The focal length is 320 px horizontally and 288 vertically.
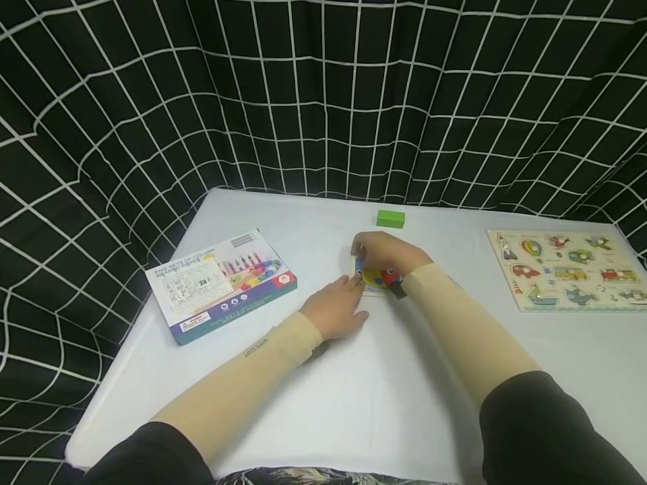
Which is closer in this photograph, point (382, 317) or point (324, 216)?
point (382, 317)

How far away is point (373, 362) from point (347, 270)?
0.660 feet

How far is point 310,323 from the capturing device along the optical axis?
467mm

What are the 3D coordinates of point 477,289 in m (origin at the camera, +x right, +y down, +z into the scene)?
(0.306, 0.104, 0.619)

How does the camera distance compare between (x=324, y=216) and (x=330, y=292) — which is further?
(x=324, y=216)

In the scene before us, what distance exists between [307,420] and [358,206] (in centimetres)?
48.7

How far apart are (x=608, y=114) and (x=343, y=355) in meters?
0.68

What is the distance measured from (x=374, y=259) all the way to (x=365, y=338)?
0.15 m

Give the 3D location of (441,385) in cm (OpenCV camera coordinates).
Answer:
(18.9, 25.3, 50.0)

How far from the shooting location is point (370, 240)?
57.5 cm

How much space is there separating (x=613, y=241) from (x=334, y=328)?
2.269ft

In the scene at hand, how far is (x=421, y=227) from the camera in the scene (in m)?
0.73

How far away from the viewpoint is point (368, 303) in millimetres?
596

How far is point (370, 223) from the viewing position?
721 mm

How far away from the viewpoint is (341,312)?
51.0cm

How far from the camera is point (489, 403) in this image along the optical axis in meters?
0.34

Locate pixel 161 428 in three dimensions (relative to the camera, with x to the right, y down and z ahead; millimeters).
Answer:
(-182, 233, 375)

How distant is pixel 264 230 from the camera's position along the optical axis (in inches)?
27.92

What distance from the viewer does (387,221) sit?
27.99 inches

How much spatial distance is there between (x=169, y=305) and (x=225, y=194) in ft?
1.12

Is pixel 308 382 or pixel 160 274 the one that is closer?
pixel 308 382
